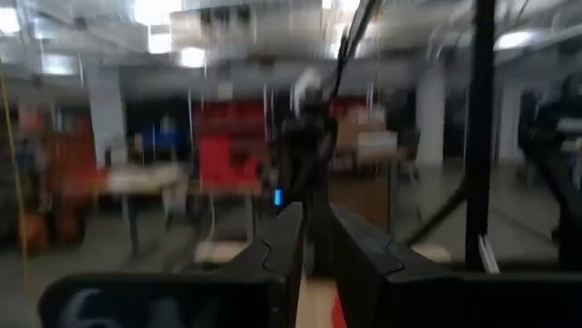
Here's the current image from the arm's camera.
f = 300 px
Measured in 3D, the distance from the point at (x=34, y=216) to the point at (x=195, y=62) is two hundred sixty-eight centimetres.
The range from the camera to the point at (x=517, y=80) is four hundred sixty-two centimetres.
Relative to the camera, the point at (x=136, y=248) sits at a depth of two hundred ninety-three centimetres.
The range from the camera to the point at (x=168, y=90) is four hundred twenty-nine centimetres.
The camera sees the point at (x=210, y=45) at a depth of four hundred thirteen centimetres.
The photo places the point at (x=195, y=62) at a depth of four hundred twenty centimetres.
